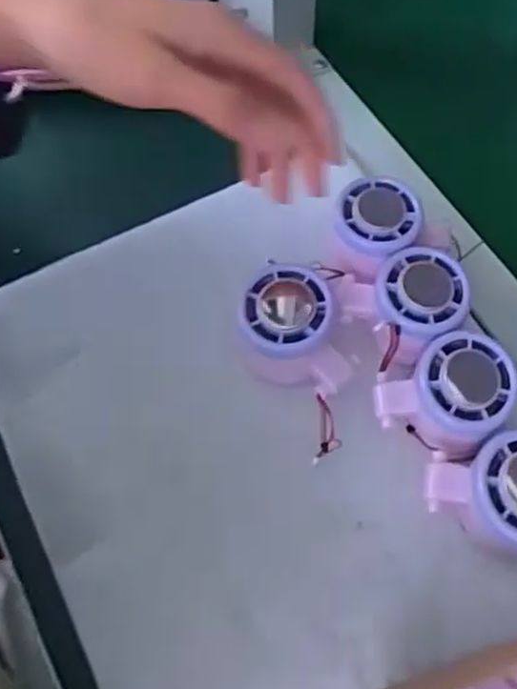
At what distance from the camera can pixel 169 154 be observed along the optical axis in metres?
0.530

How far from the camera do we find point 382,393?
0.395m

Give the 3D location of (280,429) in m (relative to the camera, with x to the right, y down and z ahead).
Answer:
(0.015, 0.045, 0.420)

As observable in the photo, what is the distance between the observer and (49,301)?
0.464m

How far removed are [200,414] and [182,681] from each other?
128 mm

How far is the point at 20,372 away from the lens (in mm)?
447

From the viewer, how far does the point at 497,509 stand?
352 mm

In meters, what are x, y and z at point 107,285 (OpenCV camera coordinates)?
(-0.095, -0.042, 0.467)

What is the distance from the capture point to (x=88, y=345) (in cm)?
45.2

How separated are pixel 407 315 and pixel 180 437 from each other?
0.146 meters

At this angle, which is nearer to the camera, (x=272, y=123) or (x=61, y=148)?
(x=272, y=123)

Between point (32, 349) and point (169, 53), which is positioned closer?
point (169, 53)

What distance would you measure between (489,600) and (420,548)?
43mm

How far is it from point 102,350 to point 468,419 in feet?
0.731

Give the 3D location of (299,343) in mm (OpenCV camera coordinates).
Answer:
(23, -3, 387)

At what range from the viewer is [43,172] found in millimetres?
544

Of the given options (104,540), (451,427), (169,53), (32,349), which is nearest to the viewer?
(169,53)

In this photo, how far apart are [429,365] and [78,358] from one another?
0.690 ft

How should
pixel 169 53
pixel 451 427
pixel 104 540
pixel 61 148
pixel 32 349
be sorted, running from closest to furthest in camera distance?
pixel 169 53, pixel 451 427, pixel 104 540, pixel 32 349, pixel 61 148

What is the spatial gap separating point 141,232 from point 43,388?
0.374ft

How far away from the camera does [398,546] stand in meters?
0.394

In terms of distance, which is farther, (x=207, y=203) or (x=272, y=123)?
(x=207, y=203)

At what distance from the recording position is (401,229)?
41.1cm
